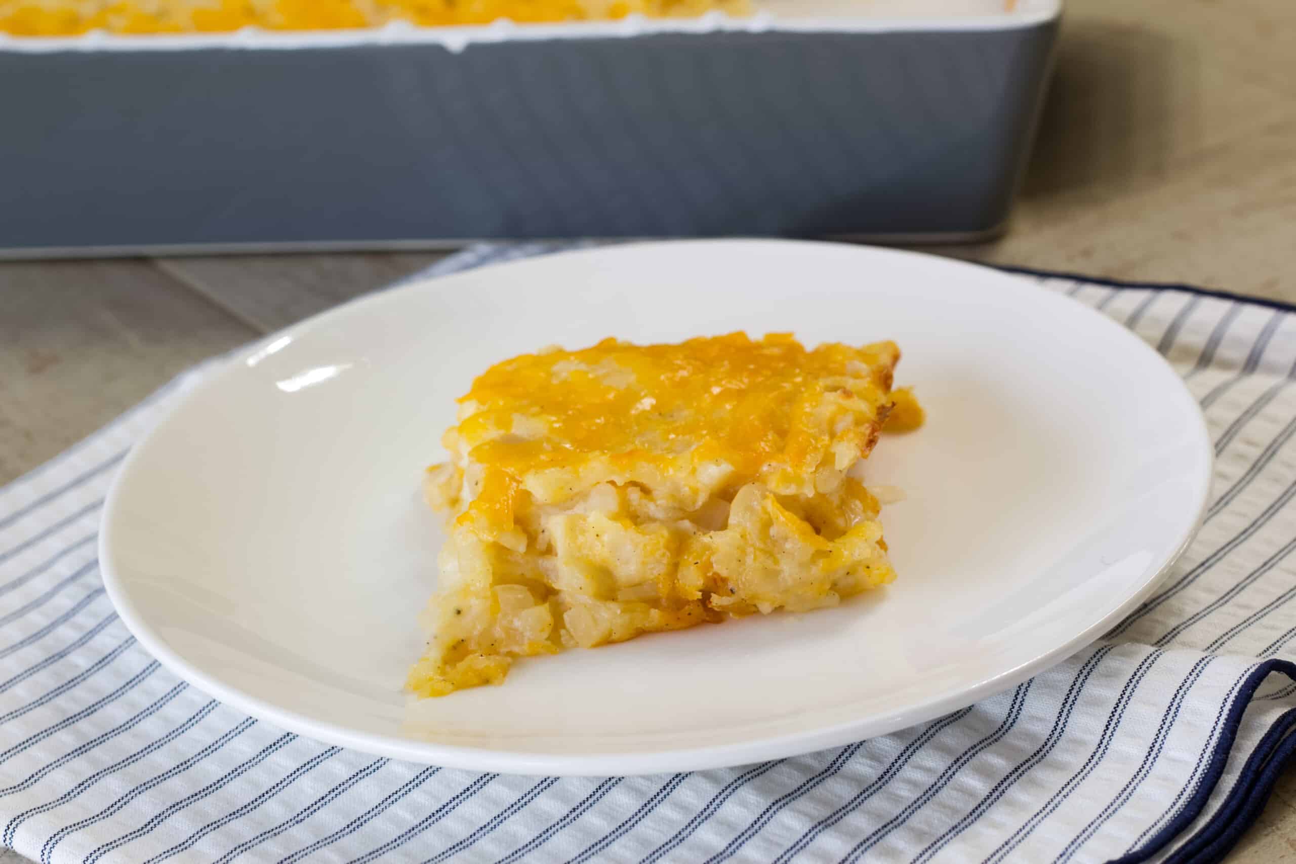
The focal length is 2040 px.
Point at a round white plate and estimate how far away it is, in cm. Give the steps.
Location: (350, 529)
Edges: (101, 552), (1206, 466)
Size in the image = √((1206 - 101)² + (552 - 466)²) = 1108 px
True size ≈ 22.8 cm
Distance = focal length · true size / size in the image = 2040 · 22.8 / 1108 = 42.0 cm
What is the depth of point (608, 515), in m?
0.39
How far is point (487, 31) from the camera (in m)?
0.54
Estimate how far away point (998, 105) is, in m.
0.54
